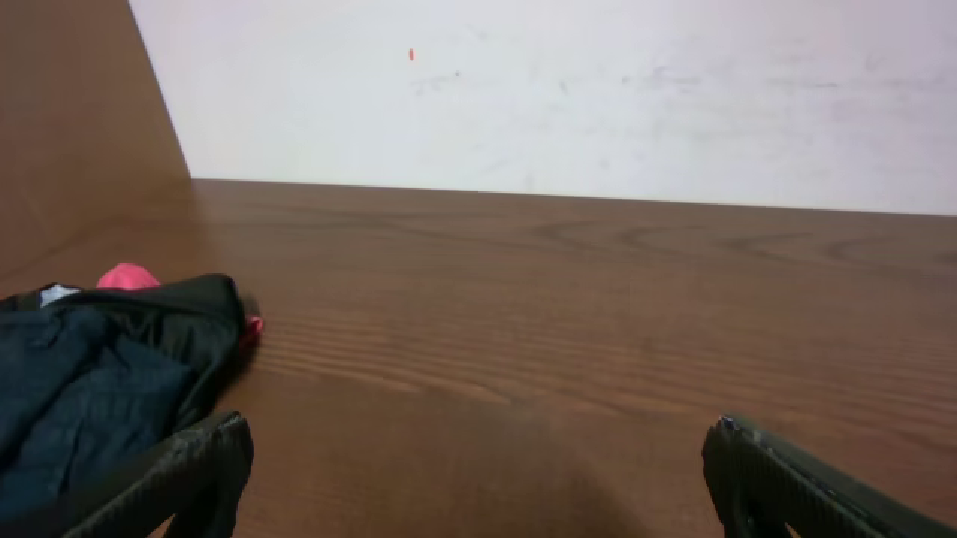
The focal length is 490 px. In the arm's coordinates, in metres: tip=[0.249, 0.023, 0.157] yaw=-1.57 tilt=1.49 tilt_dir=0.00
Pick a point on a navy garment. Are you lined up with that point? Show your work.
Navy garment: pixel (114, 356)
Spot straight below the gripper: below the image
Error right in the image: about -0.247 m
Error up in the image: about 0.180 m
Image right, in the arm's axes = (cos(yaw), sin(yaw)) = (cos(-1.57), sin(-1.57)) = (0.001, -1.000)
Image up, in the arm's axes = (-sin(yaw), cos(yaw)) = (1.000, 0.001)
Move = error right * image right + error up * image up = -0.247 * (0.001, -1.000) + 0.180 * (1.000, 0.001) = (0.180, 0.247) m
Target = tip + move = (0.249, 0.023) + (0.180, 0.247) = (0.429, 0.270) m
Length of the move = sqrt(0.180^2 + 0.247^2) = 0.306 m
Lined up (within 0.02 m)? 0.306 >= 0.02, so no
